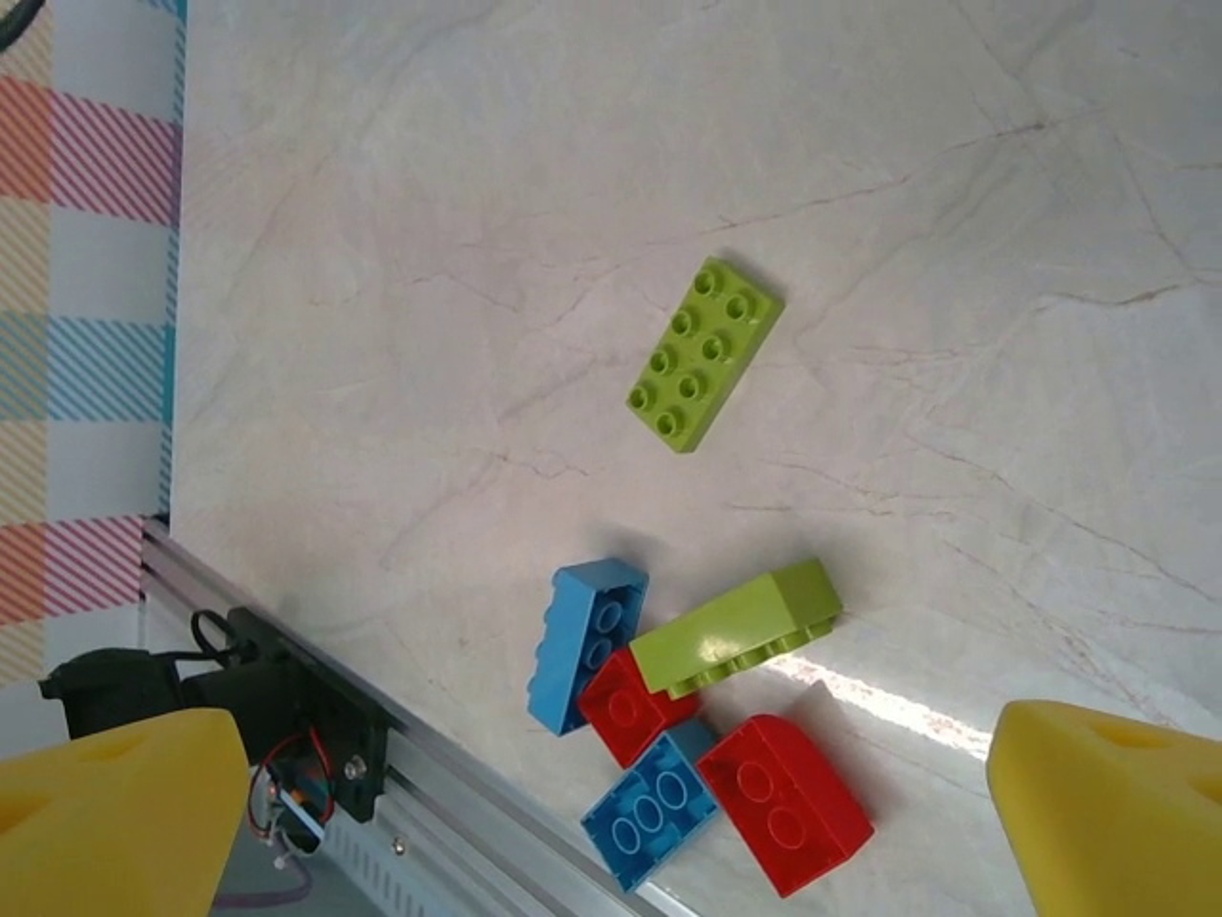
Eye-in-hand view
Given the location of the red brick at pixel x=631, y=703, the move that brings the loose blue brick at pixel x=583, y=640 there in camera terms is 17 millimetres to the right, 22 millimetres down and 4 millimetres back.
The red brick at pixel x=631, y=703 is the target; the vertical direction the single lime green brick at pixel x=703, y=354 needs to travel in the image is down.
